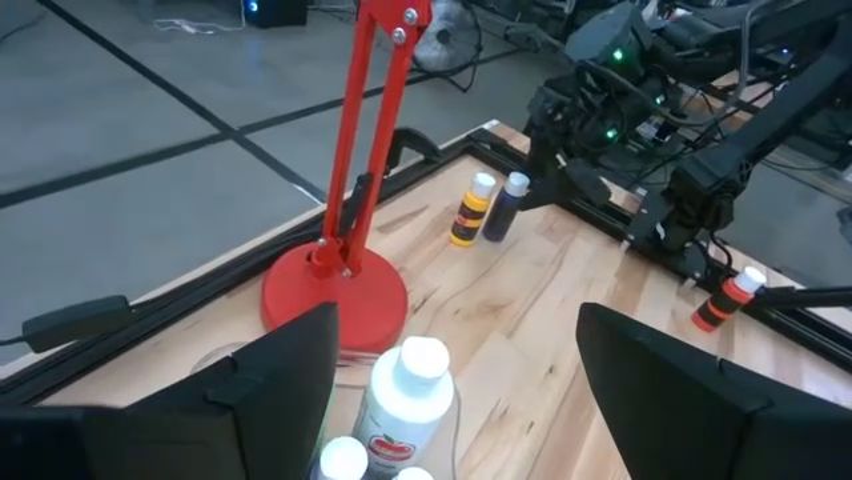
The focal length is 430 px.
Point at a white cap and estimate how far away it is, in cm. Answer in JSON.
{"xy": [344, 460], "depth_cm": 24.2}
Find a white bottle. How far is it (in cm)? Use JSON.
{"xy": [409, 394], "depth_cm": 23.5}
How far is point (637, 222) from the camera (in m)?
0.70
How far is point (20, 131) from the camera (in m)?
1.76
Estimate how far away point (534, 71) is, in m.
4.22
